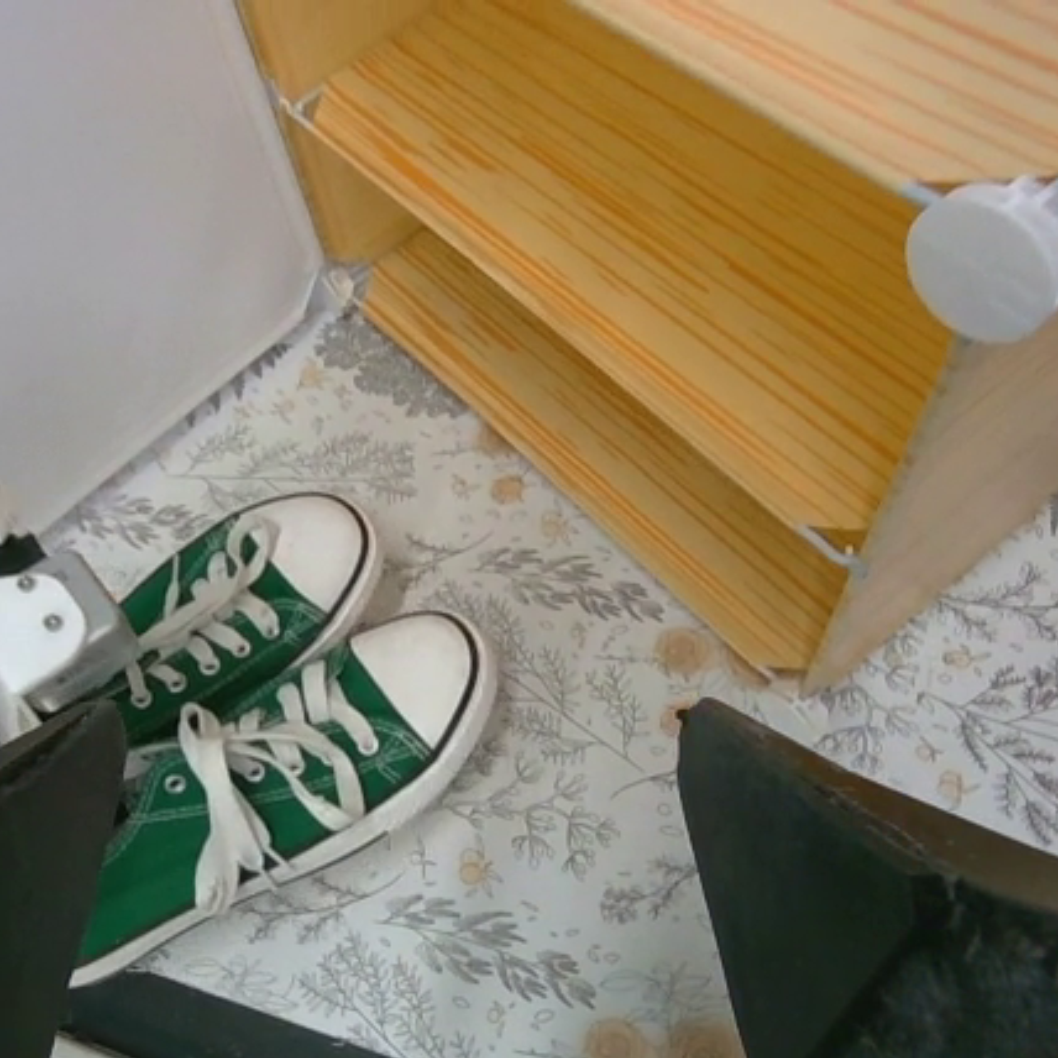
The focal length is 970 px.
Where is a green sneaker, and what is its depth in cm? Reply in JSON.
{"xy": [334, 752], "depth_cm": 42.9}
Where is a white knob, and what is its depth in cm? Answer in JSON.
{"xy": [994, 253], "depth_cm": 20.2}
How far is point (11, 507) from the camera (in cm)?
33.0
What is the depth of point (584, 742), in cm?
50.7
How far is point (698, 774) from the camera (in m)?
0.139
